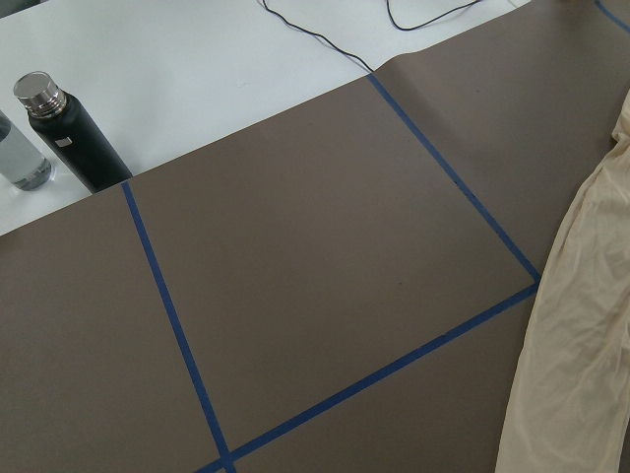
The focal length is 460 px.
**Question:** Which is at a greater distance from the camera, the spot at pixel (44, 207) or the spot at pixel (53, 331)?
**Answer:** The spot at pixel (44, 207).

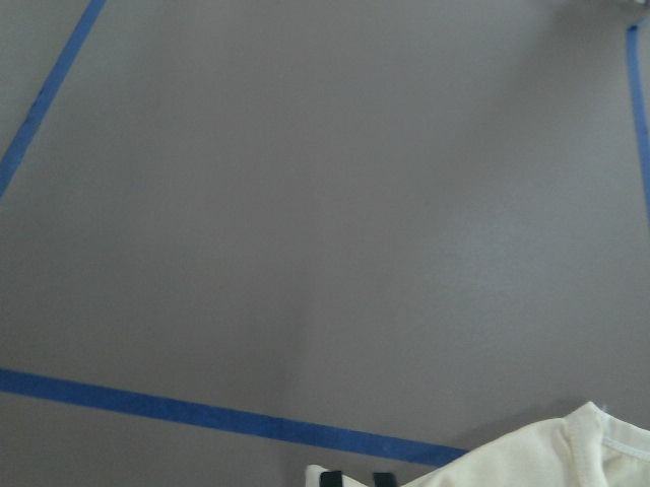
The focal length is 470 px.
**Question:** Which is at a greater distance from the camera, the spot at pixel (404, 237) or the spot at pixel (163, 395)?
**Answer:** The spot at pixel (404, 237).

